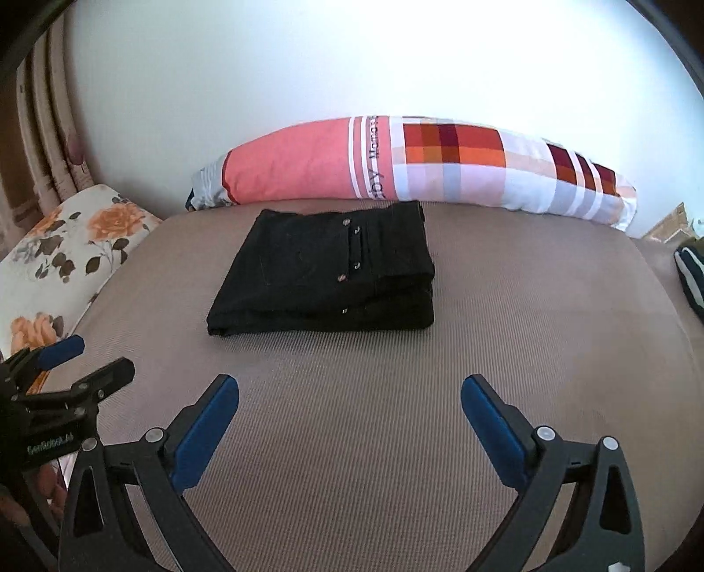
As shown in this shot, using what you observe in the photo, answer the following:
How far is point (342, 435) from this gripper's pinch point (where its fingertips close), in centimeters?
11.1

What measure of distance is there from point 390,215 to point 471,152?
19.8 centimetres

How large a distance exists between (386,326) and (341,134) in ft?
1.185

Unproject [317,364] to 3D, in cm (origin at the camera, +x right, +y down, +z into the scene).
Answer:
(-3.3, 6.4, 26.1)

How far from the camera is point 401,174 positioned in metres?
0.417

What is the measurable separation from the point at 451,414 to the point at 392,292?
0.127 metres

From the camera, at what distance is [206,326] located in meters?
0.312

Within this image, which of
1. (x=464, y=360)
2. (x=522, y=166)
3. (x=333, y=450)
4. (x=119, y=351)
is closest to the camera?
(x=333, y=450)

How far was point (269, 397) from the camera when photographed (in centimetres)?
23.9

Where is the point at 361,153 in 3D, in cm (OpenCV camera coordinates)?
(1.8, -24.7, 41.7)

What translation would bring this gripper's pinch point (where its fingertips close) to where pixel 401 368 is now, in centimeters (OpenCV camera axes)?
(4.6, 2.9, 11.8)

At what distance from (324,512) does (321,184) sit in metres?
0.490

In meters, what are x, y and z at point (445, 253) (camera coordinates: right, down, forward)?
(0.131, -0.064, 0.360)

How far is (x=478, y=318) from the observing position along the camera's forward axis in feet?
0.908

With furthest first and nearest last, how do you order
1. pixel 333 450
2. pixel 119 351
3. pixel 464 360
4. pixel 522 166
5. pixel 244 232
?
pixel 244 232, pixel 522 166, pixel 119 351, pixel 464 360, pixel 333 450

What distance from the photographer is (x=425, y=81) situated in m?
0.366

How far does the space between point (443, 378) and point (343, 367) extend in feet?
0.312

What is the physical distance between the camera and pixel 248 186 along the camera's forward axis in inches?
20.26

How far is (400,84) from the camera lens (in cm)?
38.2

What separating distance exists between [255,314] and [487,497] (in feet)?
0.917

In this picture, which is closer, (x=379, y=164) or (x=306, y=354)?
(x=306, y=354)

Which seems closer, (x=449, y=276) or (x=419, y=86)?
(x=449, y=276)

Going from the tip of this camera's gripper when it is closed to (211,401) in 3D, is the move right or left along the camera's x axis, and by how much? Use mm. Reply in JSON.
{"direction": "left", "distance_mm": 52}

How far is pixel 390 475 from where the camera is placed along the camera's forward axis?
0.179m

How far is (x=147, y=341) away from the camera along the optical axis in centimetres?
30.4

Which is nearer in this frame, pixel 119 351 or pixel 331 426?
pixel 331 426

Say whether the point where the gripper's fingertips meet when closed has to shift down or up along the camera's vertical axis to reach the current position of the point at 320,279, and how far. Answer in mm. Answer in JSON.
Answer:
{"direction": "up", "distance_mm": 59}
